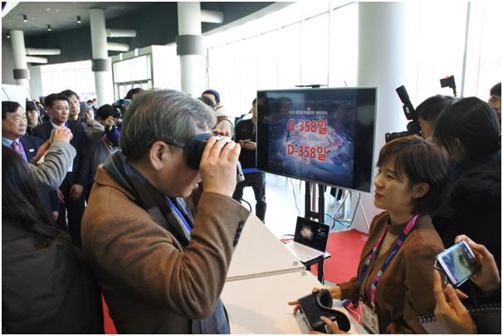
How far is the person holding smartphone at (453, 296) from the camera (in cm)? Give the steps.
Opposite edges: (465, 235), (465, 334)
Actual size across the view ≈ 24.9 cm
Size in pixels = 334 - 235 = 99 px
Focal length ≈ 380 px
Distance from the camera = focal length * actual size / size in pixels = 380 * 24.9 / 99 = 95.6 cm
